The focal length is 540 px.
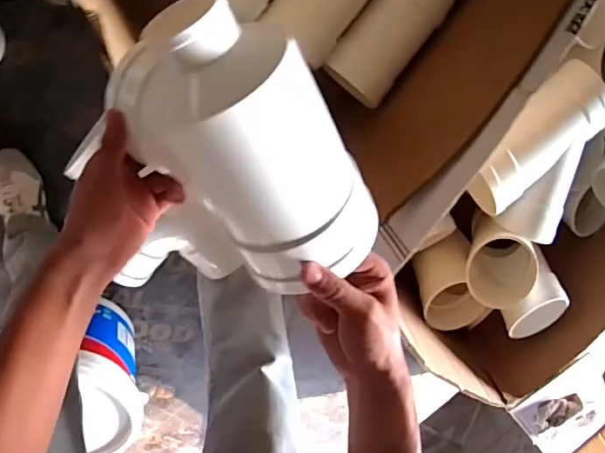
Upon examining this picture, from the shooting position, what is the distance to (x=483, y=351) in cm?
95.0

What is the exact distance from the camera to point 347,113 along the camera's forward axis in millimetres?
852

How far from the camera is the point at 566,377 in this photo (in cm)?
85.0

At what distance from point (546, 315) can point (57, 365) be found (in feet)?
2.452

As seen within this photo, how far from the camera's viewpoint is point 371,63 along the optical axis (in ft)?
2.483

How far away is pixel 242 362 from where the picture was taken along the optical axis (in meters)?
0.706

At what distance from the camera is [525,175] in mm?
728

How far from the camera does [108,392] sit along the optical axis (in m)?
0.844

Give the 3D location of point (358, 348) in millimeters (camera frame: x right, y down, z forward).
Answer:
(46, 93, 405)

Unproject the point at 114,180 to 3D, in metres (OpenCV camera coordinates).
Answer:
(-0.150, -0.036, 0.408)

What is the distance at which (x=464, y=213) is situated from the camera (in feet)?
3.266

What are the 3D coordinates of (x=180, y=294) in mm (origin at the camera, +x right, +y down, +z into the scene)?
(-250, 144, 1091)

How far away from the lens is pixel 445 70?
74.0 cm
